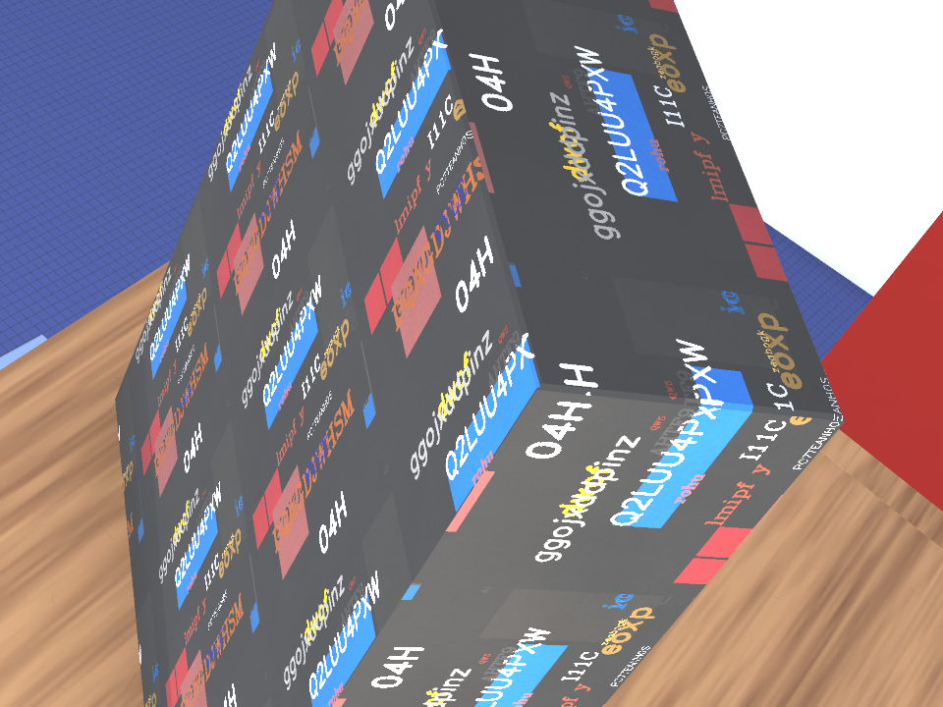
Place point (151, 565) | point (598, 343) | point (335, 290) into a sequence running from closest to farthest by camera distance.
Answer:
point (598, 343) < point (335, 290) < point (151, 565)

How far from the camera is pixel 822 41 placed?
10.486 feet

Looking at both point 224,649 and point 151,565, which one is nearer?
point 224,649

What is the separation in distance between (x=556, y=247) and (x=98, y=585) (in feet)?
0.77

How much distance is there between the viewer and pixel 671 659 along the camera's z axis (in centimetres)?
55.6

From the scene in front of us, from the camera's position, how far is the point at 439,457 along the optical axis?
0.32m

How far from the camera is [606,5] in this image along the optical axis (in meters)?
0.36

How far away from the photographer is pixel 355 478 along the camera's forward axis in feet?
1.16

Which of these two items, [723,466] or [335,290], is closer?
[723,466]

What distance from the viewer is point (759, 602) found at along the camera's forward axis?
58.7cm

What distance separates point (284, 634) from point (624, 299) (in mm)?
120

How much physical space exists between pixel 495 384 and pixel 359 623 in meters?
0.07

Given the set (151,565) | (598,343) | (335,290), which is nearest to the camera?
(598,343)

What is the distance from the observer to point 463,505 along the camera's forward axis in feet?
1.00

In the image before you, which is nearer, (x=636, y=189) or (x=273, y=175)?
(x=636, y=189)

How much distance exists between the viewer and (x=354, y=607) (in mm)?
346

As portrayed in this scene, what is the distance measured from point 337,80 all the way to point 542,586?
0.12m

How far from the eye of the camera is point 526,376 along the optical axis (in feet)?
0.94

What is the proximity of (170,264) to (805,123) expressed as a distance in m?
2.91

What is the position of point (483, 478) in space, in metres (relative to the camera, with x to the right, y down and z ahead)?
(0.002, 0.021, 0.301)

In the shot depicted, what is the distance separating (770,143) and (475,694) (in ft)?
10.09

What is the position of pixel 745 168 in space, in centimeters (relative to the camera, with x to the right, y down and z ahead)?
(51.5, -34.9, 340.3)

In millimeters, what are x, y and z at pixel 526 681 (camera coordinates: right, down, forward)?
(11, 65, 359)
